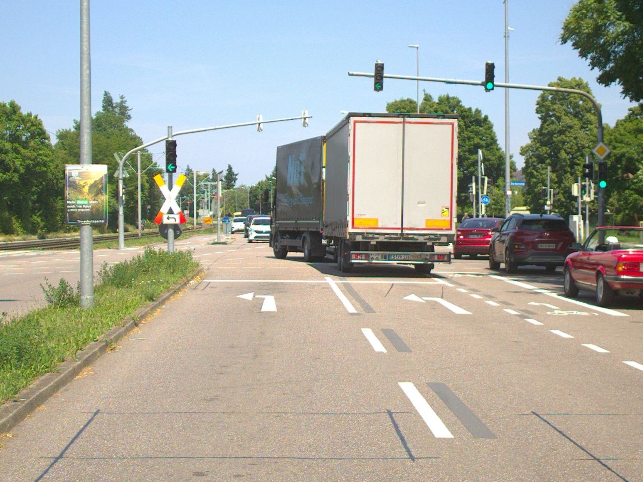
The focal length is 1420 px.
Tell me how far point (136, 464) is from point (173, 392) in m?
3.46

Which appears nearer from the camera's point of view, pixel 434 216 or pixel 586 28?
pixel 434 216

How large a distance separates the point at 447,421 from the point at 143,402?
257 cm

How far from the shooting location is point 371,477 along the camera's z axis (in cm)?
833

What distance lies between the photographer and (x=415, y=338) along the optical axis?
57.5ft

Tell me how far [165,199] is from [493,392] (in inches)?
923

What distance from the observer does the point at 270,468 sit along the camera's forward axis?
860 centimetres

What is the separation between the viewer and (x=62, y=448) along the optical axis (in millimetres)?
9200

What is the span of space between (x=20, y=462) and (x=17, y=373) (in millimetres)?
3174

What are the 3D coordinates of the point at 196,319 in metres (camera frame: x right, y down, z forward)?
(-1.73, 1.08, 19.66)

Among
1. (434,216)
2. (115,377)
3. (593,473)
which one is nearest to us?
(593,473)

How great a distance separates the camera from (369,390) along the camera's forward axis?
40.5 feet

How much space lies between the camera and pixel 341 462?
28.9 ft

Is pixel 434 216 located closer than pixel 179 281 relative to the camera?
No

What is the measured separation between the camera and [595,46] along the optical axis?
37652 millimetres

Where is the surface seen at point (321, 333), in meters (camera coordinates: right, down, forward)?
(0.00, 1.16, 17.95)

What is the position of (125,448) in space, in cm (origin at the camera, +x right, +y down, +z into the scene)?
(-128, 135, 929)

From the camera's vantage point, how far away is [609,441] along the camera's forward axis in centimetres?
977

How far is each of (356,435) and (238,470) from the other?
154 cm

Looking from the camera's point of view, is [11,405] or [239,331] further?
[239,331]

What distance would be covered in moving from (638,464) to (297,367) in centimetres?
577

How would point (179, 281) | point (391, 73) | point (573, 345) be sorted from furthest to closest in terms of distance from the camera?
point (391, 73) → point (179, 281) → point (573, 345)

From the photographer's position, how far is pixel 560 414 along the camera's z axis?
11.1m
